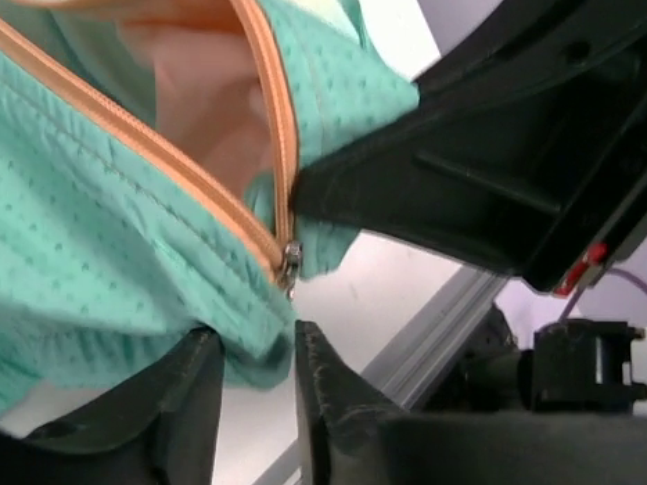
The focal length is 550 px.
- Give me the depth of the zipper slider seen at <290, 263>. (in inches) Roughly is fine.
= 6
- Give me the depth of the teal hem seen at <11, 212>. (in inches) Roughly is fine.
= 6
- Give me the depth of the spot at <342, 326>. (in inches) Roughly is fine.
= 17
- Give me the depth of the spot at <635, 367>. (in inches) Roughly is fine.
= 16
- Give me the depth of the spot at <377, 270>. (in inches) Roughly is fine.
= 19
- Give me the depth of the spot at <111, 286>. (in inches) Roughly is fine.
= 6
